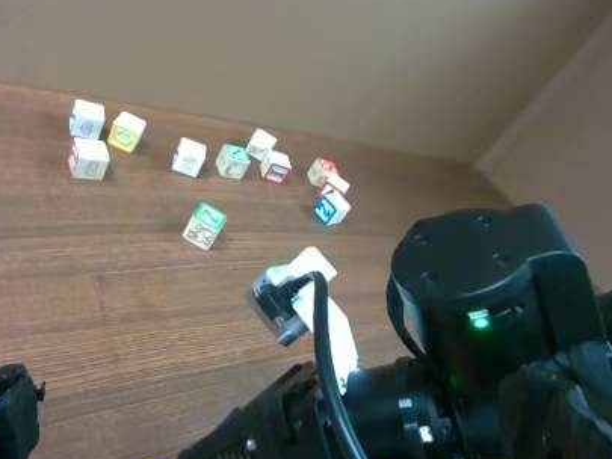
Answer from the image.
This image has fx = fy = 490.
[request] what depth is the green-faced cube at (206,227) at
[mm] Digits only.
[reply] 480
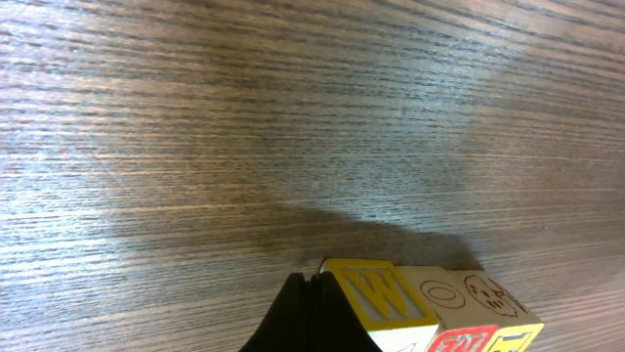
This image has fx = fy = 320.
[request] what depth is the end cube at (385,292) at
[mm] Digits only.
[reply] 108
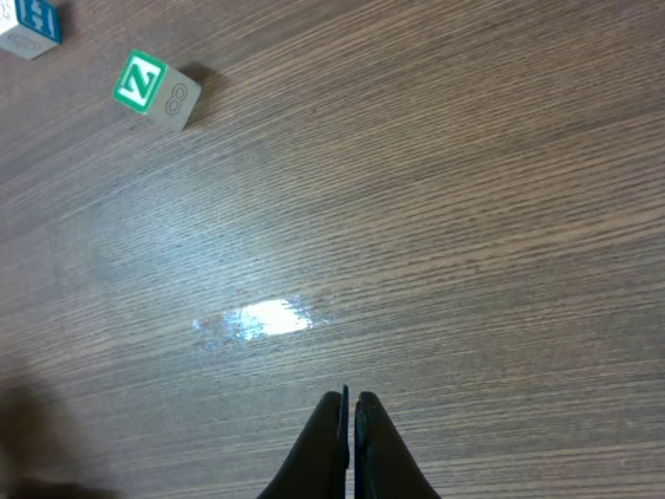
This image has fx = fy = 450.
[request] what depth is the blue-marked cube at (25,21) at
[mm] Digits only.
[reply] 301
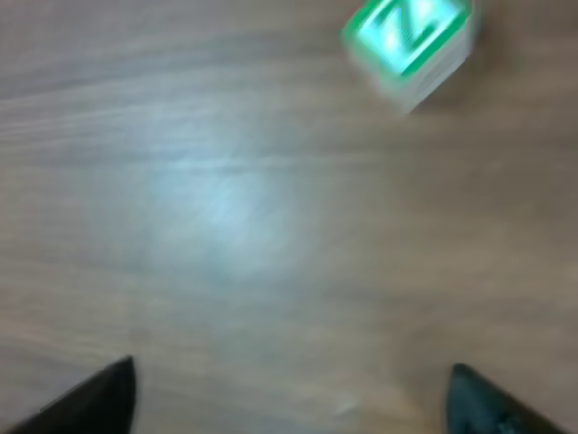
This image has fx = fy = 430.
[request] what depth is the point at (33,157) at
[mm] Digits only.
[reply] 234
